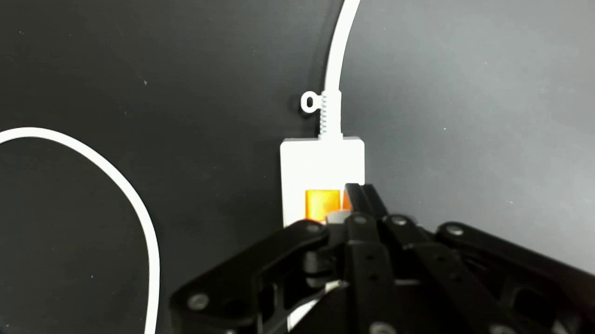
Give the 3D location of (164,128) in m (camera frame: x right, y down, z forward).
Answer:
(-0.095, -0.028, 0.242)

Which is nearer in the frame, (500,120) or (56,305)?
(500,120)

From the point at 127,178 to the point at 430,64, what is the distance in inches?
8.91

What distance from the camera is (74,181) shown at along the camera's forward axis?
0.251m

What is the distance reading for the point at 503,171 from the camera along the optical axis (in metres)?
0.234

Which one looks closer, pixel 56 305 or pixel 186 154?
pixel 186 154

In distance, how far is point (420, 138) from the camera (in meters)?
0.234

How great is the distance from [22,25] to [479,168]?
1.079 ft

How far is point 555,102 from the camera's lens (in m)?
0.225

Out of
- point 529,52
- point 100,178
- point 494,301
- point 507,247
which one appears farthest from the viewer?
point 100,178

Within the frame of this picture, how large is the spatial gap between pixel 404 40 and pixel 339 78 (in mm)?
51

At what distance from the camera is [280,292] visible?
0.109 m

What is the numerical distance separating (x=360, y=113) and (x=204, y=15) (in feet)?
0.406

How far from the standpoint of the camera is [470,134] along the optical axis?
0.760 ft

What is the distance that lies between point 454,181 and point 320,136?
0.102m

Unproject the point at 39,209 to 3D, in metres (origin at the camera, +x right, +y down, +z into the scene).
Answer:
(-0.194, 0.031, 0.255)

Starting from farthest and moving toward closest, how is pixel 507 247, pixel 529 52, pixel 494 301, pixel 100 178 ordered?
pixel 100 178 → pixel 529 52 → pixel 507 247 → pixel 494 301

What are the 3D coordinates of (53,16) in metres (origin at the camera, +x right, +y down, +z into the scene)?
(-0.167, -0.104, 0.233)

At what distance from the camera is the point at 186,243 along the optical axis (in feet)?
0.833

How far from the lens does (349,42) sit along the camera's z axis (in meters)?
0.226

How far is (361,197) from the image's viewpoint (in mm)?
150

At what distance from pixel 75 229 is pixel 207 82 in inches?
5.92

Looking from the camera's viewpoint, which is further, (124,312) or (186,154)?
(124,312)
